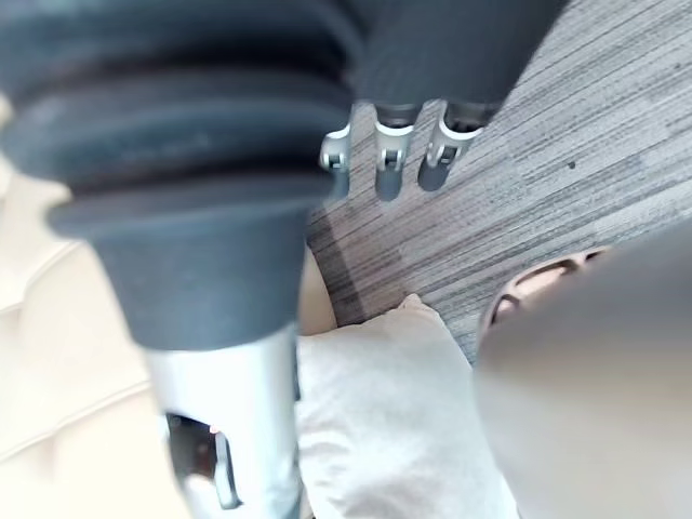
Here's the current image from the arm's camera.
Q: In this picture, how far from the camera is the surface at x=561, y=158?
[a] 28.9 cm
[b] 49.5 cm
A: [b]
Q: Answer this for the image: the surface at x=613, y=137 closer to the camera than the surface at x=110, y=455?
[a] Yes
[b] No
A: [b]
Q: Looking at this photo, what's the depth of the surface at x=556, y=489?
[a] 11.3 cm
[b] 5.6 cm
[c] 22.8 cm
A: [a]
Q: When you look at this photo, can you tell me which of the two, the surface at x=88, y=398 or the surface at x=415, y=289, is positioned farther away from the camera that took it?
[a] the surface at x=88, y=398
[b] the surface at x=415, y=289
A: [b]
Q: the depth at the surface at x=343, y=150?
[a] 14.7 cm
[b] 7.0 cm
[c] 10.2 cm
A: [a]
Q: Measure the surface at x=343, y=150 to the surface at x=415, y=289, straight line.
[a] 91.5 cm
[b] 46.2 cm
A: [b]
